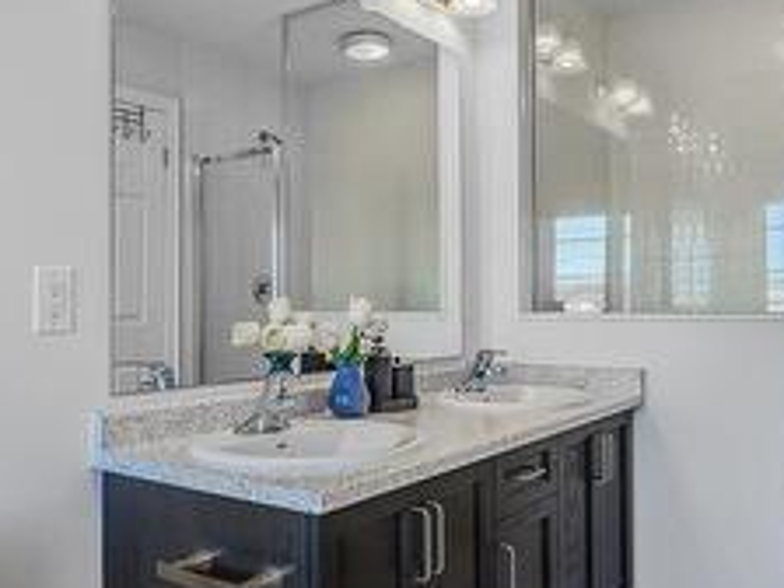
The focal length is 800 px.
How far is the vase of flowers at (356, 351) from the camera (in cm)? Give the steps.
Endpoints: (367, 299), (343, 418)
Actual size ≈ 31.7 cm
Apparent size = √((367 − 343)² + (418 − 299)²) = 121 px
Depth = focal length × actual size / apparent size = 800 × 31.7 / 121 = 209.6 cm
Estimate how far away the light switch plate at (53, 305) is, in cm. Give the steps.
Endpoints: (53, 265), (53, 336)
Actual size ≈ 13.2 cm
Apparent size = 336 − 265 = 71 px
Depth = focal length × actual size / apparent size = 800 × 13.2 / 71 = 148.7 cm
